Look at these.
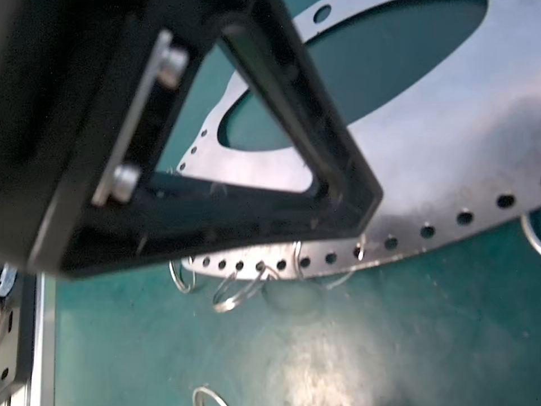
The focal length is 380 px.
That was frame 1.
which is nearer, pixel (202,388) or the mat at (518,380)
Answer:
The mat at (518,380).
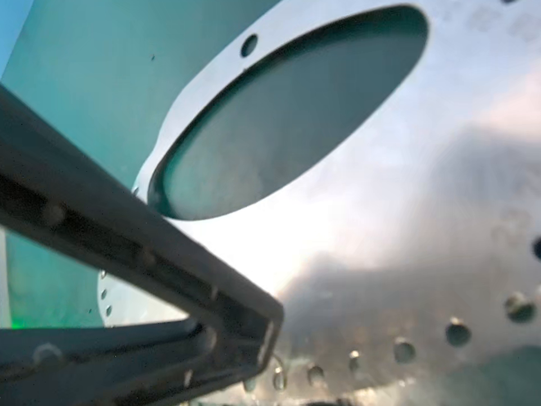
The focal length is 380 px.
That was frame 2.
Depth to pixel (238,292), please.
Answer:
7.0 centimetres.
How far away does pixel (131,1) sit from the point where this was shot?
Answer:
21.8 centimetres.
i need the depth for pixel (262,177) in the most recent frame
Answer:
12.6 centimetres.
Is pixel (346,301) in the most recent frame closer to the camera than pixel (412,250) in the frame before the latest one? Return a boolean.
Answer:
True
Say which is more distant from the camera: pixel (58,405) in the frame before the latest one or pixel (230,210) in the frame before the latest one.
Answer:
Pixel (58,405) in the frame before the latest one.
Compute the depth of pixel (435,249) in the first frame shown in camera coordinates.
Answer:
11.4 centimetres.
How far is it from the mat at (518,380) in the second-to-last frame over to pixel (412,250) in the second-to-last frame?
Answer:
3.9 centimetres.
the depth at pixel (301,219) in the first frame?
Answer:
9.5 centimetres.
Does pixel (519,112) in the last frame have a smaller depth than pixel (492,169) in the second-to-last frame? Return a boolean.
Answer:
True
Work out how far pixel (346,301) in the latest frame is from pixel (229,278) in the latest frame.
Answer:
3.8 centimetres.
